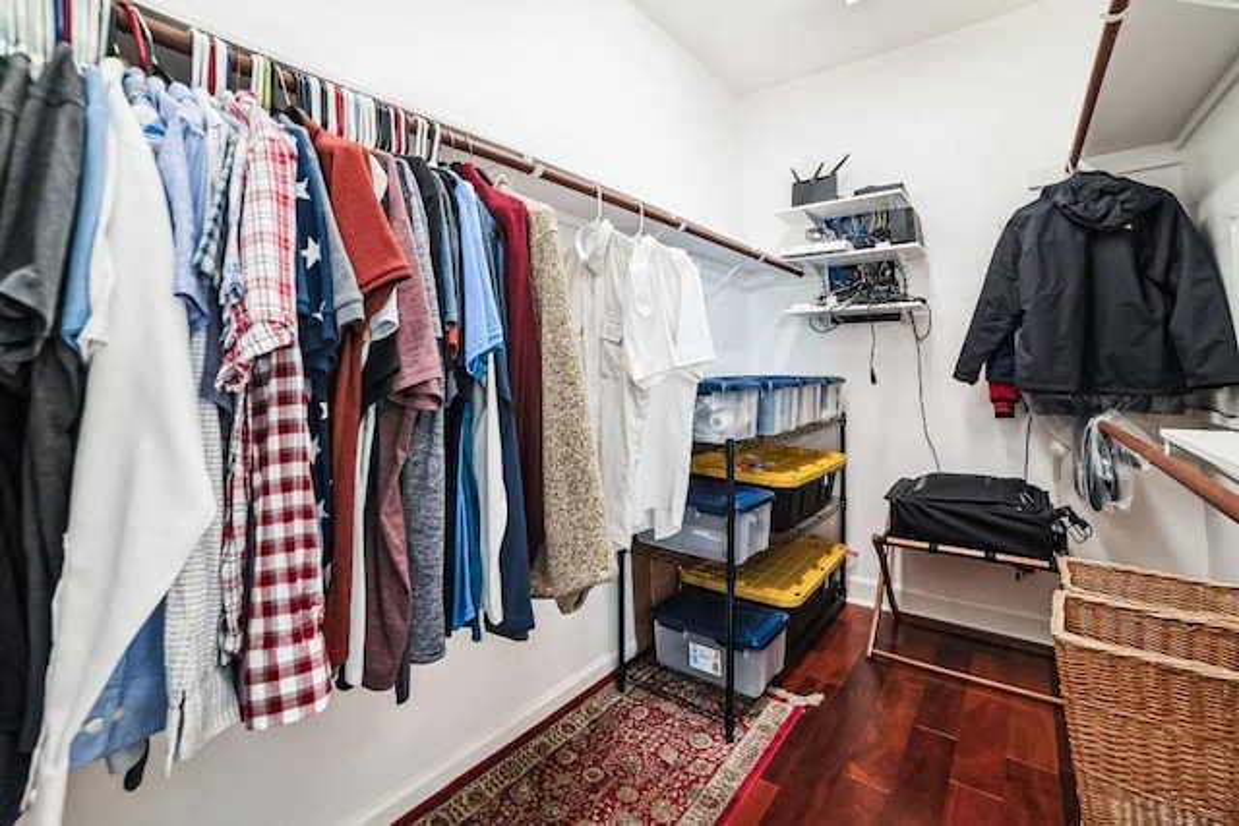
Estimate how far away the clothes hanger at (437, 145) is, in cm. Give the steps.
Edges: (437, 122), (435, 163)
Actual span ~ 7.7 cm
Apparent span = sqrt((437 - 435)**2 + (163 - 122)**2) = 41 px
Focal length ~ 540 px
Distance from the camera = focal length * actual span / apparent span = 540 * 7.7 / 41 = 101.4 cm
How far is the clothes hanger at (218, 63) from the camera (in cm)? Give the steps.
Edges: (220, 39), (217, 96)
Actual span ~ 7.9 cm
Apparent span = sqrt((220 - 217)**2 + (96 - 39)**2) = 57 px
Distance from the camera = focal length * actual span / apparent span = 540 * 7.9 / 57 = 74.8 cm
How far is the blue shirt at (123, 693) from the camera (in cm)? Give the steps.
Edges: (166, 605), (70, 769)
Actual span ~ 19.8 cm
Apparent span = sqrt((166 - 70)**2 + (769 - 605)**2) = 190 px
Distance from the camera = focal length * actual span / apparent span = 540 * 19.8 / 190 = 56.3 cm
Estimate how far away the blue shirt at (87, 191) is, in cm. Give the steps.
Edges: (100, 70), (72, 349)
Actual span ~ 26.5 cm
Apparent span = sqrt((100 - 72)**2 + (349 - 70)**2) = 280 px
Distance from the camera = focal length * actual span / apparent span = 540 * 26.5 / 280 = 51.1 cm
